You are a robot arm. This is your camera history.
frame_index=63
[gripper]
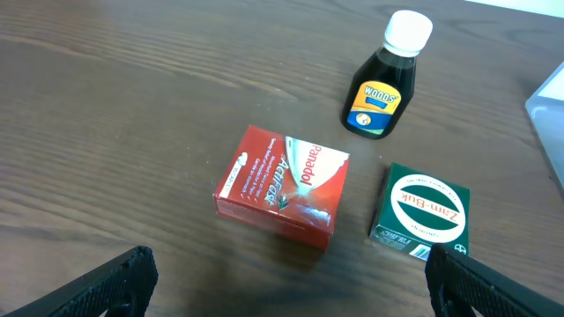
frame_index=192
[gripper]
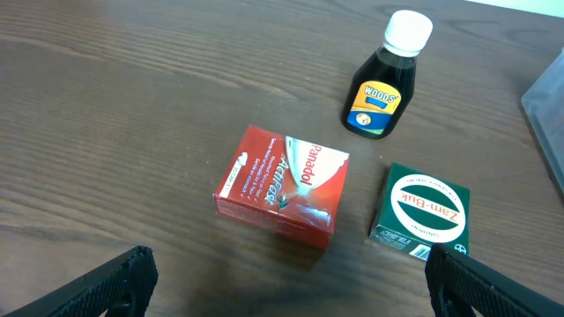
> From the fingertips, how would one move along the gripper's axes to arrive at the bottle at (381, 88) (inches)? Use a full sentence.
The fingertips will meet the bottle at (381, 88) after a gripper-frame move of 3.2 inches to the right, 0.8 inches up and 6.6 inches forward.
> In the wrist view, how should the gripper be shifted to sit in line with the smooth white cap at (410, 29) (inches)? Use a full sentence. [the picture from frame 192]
Before approaching the smooth white cap at (410, 29), the arm must first move 3.5 inches to the right and 2.6 inches up.
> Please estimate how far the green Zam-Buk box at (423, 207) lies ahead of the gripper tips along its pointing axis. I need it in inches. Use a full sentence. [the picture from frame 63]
Along where the gripper points, the separation between its tips and the green Zam-Buk box at (423, 207) is 4.1 inches.
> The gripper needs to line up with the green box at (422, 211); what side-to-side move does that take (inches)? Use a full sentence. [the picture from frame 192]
The arm's lateral step to align the jaws with the green box at (422, 211) is 4.0 inches to the right.
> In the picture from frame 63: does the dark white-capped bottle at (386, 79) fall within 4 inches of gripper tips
no
